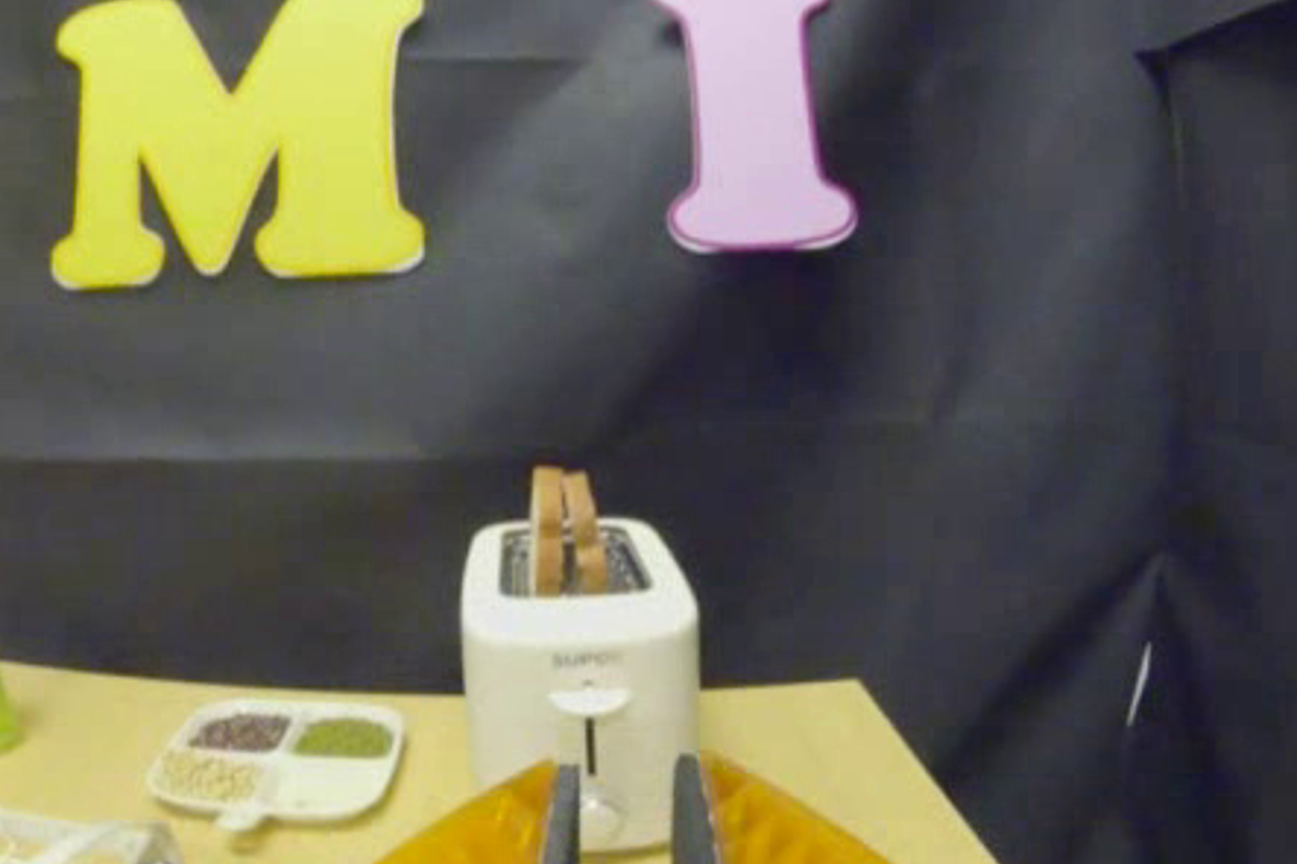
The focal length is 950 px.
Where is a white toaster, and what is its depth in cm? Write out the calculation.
Pixel: (572, 657)
Endpoints: (466, 685), (695, 685)
Apparent size = 695 - 466 = 229 px
Real size: about 11.0 cm
Distance = focal length * real size / apparent size = 950 * 11.0 / 229 = 45.6 cm
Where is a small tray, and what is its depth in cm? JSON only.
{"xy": [235, 765], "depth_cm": 51.5}
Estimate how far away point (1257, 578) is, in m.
0.641
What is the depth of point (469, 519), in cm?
76.8
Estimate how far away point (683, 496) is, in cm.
79.0
